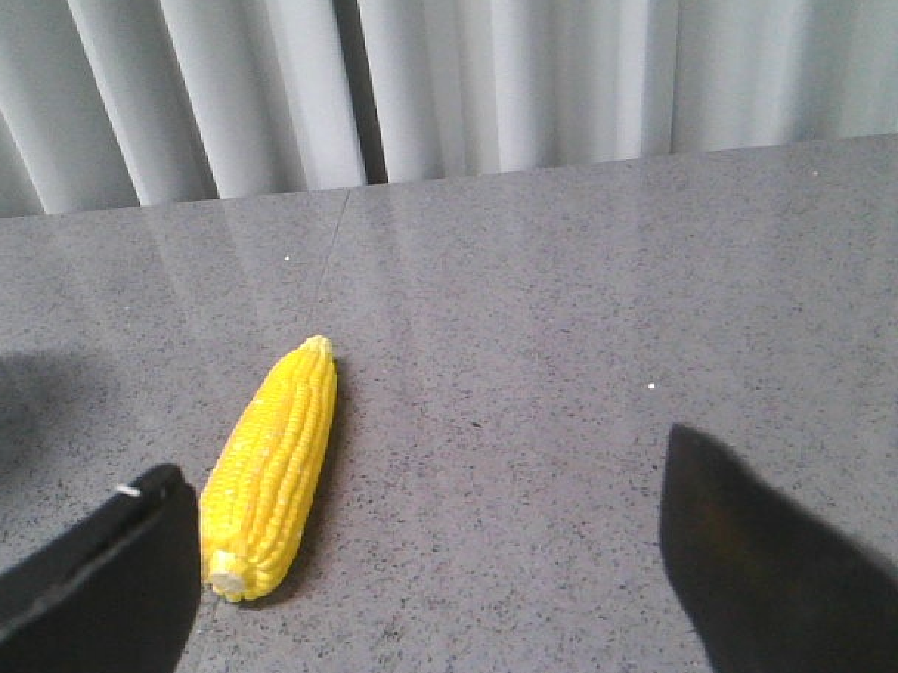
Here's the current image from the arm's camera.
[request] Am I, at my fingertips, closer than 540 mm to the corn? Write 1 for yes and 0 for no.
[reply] 1
